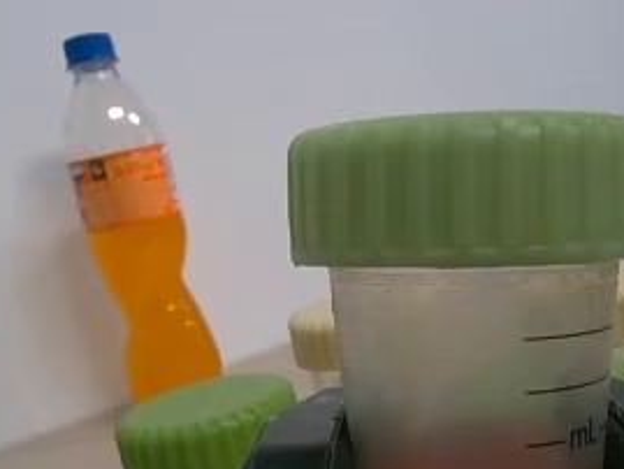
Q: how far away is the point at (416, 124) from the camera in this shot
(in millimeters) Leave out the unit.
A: 73
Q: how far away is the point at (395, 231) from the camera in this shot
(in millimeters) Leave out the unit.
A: 74
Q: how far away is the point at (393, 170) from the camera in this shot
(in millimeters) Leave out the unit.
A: 74
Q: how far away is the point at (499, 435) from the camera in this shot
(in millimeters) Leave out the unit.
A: 76
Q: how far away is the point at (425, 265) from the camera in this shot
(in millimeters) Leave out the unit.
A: 74
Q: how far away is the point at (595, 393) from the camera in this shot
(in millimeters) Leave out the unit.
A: 79
